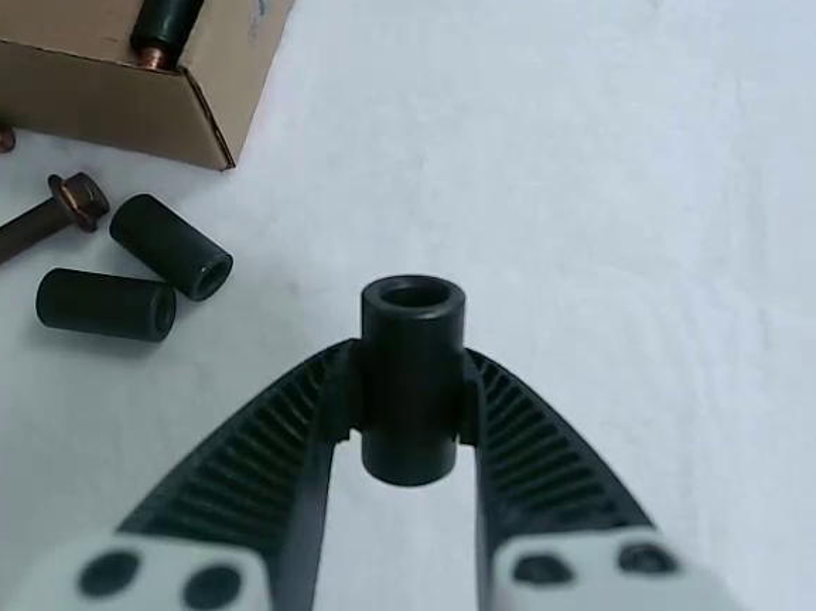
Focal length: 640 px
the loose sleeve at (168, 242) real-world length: 0.04 metres
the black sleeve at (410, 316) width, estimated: 0.02 metres
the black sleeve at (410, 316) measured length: 0.04 metres
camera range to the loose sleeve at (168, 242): 0.19 metres
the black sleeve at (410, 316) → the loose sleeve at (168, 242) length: 0.11 metres
